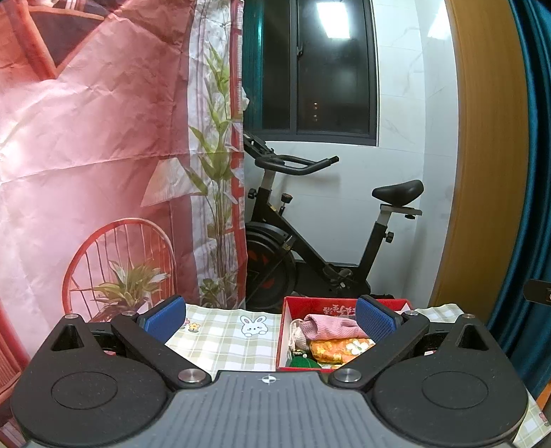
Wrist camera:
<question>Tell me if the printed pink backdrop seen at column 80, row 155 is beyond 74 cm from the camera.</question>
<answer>No.</answer>
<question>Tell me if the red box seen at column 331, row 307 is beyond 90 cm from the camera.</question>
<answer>No.</answer>
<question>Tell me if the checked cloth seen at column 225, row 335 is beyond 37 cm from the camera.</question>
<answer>Yes.</answer>
